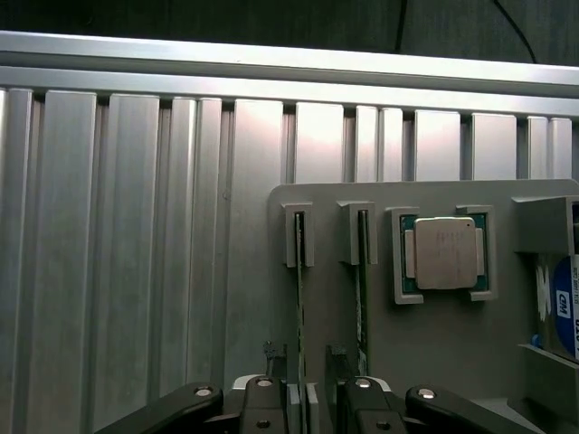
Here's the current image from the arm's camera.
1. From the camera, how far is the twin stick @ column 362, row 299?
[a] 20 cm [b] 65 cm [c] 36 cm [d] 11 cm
[a]
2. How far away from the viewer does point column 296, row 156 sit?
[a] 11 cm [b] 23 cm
[b]
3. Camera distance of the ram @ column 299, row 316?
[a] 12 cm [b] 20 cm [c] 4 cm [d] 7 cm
[b]
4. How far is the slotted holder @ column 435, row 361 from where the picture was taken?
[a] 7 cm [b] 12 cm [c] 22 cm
[c]
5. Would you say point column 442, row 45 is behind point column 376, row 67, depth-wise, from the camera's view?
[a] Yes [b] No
[a]
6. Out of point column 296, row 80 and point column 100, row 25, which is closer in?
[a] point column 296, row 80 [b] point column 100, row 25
[a]
